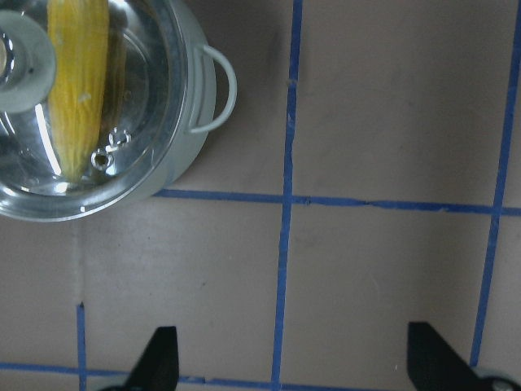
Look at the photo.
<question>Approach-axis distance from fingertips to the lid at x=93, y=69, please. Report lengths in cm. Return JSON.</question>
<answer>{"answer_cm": 19.7}</answer>
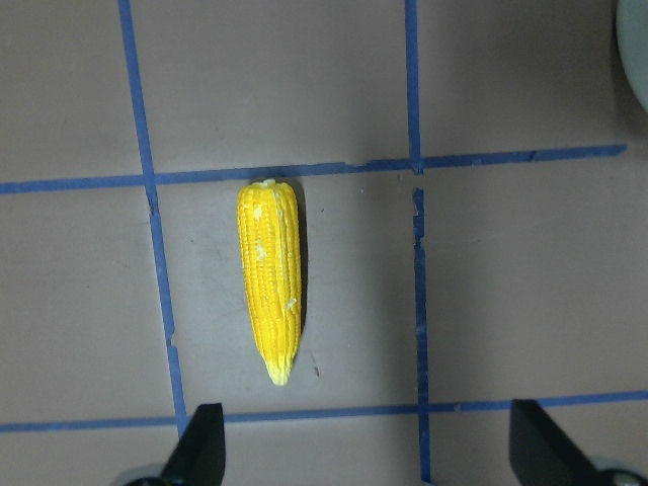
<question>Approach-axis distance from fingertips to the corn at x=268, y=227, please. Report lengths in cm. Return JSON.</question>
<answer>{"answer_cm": 22.3}</answer>
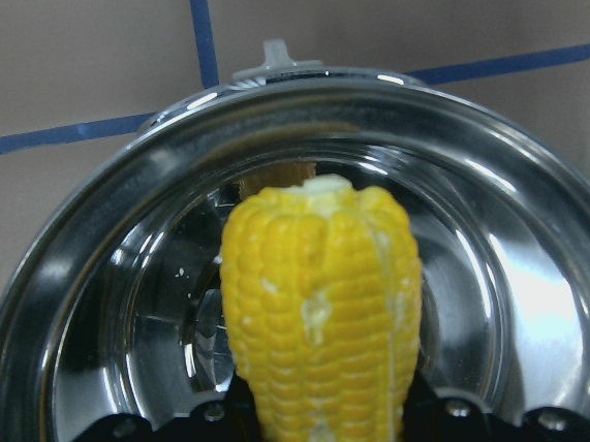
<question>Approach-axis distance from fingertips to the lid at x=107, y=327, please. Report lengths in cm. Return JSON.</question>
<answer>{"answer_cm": 5.2}</answer>
